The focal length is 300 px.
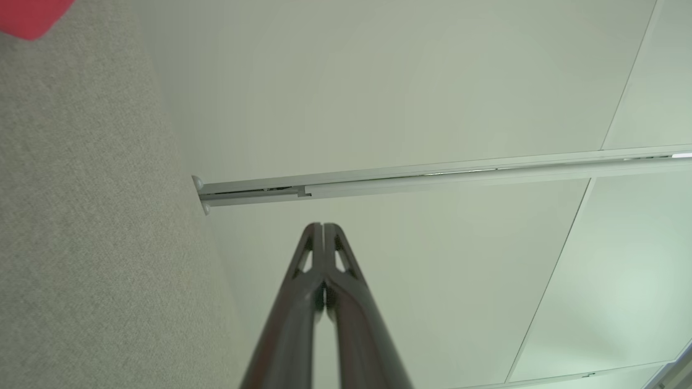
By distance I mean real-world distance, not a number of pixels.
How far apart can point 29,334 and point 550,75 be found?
0.93m

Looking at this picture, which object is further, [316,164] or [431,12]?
[316,164]

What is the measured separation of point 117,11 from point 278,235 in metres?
0.64

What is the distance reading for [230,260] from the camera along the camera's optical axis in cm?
84.9

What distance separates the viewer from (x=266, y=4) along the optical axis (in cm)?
58.0

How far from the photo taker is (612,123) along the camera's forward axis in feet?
2.62

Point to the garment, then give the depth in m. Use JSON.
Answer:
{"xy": [14, 2], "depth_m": 0.108}

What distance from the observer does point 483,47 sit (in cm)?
67.5

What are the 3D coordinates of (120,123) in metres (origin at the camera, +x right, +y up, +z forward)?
(-0.188, 0.060, 0.242)

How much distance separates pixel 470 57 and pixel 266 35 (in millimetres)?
437

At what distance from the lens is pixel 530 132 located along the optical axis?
78.6 cm

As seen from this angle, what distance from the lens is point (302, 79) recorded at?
0.65m

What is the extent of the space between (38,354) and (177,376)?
6.29 inches

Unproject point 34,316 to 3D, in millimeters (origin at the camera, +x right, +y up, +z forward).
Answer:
(-163, -64, 140)

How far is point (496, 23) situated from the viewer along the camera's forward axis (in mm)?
656

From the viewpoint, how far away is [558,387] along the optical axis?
141.2 cm

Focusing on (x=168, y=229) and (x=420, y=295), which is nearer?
(x=168, y=229)

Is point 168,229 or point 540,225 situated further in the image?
point 540,225
